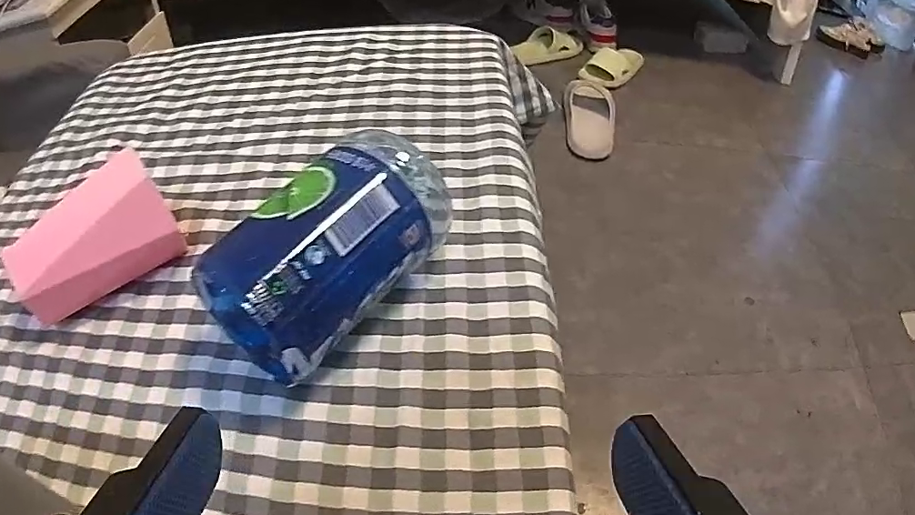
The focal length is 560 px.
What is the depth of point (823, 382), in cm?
75.9
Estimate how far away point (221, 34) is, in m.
1.541
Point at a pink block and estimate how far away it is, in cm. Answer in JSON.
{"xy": [108, 229], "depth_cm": 25.6}
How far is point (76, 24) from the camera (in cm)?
100.2
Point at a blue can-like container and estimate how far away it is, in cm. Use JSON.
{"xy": [361, 217], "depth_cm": 22.9}
